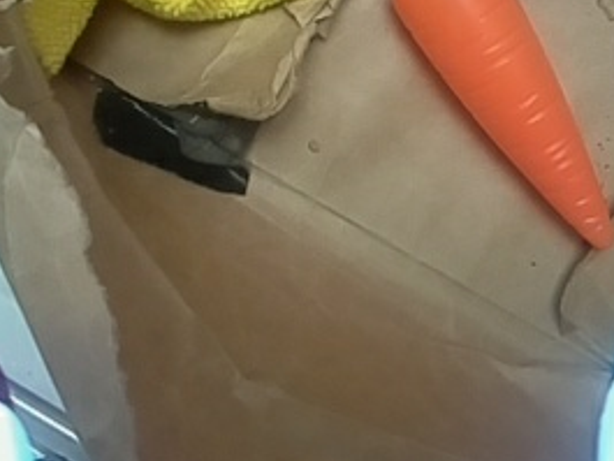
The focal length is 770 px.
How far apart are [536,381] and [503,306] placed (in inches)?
0.89

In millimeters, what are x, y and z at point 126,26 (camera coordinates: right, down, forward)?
(-52, -58, 212)

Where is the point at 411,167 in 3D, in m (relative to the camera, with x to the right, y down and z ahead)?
(0.031, -0.018, 0.230)

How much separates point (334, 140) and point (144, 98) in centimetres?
5.7

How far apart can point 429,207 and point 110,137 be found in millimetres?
96

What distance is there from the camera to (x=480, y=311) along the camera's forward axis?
0.23 metres

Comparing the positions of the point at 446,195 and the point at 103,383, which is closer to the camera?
the point at 103,383

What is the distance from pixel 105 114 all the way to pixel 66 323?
11.4 centimetres

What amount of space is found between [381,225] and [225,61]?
0.221 ft

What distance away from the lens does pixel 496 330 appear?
0.769 ft

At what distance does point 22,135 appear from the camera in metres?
0.10

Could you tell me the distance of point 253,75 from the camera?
0.693ft

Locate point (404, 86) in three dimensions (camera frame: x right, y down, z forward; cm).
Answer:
(2.9, -4.2, 22.6)

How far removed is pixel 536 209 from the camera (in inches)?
9.14

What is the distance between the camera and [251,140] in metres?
0.23

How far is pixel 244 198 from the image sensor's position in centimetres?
22.6

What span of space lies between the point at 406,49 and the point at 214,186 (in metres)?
0.07

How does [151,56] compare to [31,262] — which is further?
[151,56]

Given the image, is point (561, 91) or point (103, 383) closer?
point (103, 383)

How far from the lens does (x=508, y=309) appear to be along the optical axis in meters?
0.23

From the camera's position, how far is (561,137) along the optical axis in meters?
0.21
